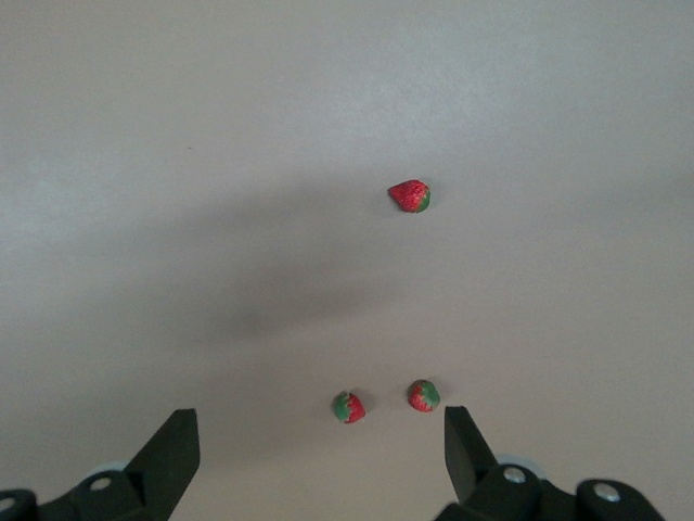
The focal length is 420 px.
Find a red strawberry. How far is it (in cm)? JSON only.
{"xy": [425, 398], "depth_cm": 46.2}
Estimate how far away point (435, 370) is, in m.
0.474
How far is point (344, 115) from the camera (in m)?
0.402
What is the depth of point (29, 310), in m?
0.457
